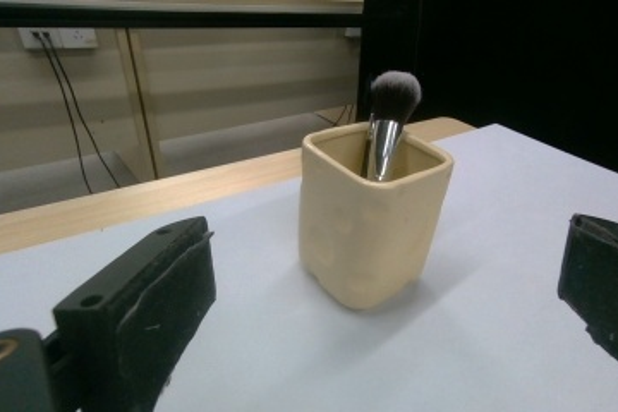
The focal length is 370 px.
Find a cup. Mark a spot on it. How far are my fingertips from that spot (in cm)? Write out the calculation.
Where the fingertips would meet: pixel (380, 230), depth ≈ 11.4 cm
Cup: pixel (368, 220), depth ≈ 21.8 cm
Ahead = object depth - fingertip depth = 21.8 - 11.4 = 10.4 cm
Right of the fingertips ≈ 0.2 cm
Down from the fingertips ≈ 0.1 cm
Total distance = sqrt(ahead^2 + right^2 + down^2) = sqrt(10.4^2 + 0.2^2 + 0.1^2) = 10.4 cm
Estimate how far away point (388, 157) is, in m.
0.27
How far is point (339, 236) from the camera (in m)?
0.24
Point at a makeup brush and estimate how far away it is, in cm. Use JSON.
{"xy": [395, 86], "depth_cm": 25.9}
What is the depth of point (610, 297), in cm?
7.6
